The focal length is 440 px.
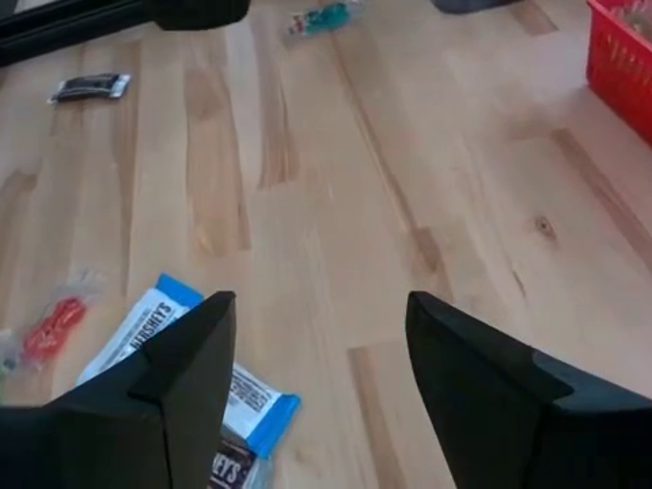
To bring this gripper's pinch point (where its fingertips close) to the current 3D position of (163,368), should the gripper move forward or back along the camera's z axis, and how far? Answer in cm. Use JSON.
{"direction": "back", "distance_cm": 4.4}

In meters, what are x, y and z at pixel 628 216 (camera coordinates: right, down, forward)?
(0.168, -0.016, 0.261)

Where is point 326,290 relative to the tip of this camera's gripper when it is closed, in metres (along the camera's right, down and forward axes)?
(-0.002, 0.009, 0.153)

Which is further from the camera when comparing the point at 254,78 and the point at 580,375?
the point at 254,78

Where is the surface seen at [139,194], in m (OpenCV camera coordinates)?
(-0.143, -0.038, 0.328)

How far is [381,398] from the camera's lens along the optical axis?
0.225 m

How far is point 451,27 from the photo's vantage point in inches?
14.80

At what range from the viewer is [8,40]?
465 millimetres

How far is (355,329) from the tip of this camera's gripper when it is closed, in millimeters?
141

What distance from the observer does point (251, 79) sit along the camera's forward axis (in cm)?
38.2

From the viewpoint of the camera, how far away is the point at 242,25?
0.432m

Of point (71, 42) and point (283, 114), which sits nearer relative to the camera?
point (283, 114)

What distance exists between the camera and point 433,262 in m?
0.262

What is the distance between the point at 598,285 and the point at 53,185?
15.28 inches

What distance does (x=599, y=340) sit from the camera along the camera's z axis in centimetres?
22.7

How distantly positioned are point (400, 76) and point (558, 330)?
221 millimetres

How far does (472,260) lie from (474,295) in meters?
0.022

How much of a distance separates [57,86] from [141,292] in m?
0.288

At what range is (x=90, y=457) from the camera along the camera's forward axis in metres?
0.038

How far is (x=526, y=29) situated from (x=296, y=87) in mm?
187

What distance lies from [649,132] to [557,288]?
4.69 inches

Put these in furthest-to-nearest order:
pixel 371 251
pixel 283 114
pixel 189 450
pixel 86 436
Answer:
pixel 283 114
pixel 371 251
pixel 189 450
pixel 86 436

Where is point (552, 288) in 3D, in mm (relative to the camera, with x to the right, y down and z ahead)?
(119, 23, 244)

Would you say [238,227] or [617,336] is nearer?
[617,336]

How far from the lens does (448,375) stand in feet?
0.288

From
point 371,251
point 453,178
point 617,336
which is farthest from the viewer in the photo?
point 453,178

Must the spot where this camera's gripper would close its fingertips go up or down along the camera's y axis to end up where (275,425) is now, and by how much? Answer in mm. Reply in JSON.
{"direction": "down", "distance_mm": 71}
